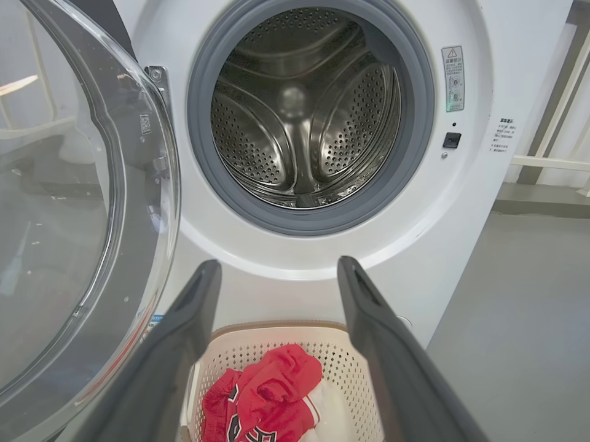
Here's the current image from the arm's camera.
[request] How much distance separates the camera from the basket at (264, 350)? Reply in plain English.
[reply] The camera is separated from the basket at (264, 350) by 55.4 cm.
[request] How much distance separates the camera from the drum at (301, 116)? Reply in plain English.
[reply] The camera is separated from the drum at (301, 116) by 66.3 cm.
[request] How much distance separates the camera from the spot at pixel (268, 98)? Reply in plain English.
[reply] The camera is separated from the spot at pixel (268, 98) by 62.7 cm.
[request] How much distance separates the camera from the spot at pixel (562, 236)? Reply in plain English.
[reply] The camera is separated from the spot at pixel (562, 236) by 117.4 cm.
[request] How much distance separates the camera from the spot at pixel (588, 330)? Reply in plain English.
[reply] The camera is separated from the spot at pixel (588, 330) by 75.9 cm.
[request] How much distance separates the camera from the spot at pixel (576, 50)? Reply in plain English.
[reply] The camera is separated from the spot at pixel (576, 50) by 108.1 cm.
